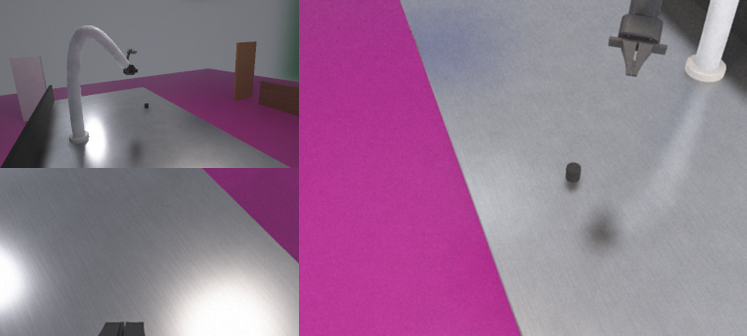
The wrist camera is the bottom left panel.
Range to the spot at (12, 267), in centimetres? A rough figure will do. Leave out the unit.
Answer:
41
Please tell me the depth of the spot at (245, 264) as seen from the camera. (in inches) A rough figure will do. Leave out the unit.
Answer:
16
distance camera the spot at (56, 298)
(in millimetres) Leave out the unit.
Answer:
384
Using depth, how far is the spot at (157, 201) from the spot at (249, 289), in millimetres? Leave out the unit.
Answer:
199
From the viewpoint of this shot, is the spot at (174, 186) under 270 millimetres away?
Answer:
no
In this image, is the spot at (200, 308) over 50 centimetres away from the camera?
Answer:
no
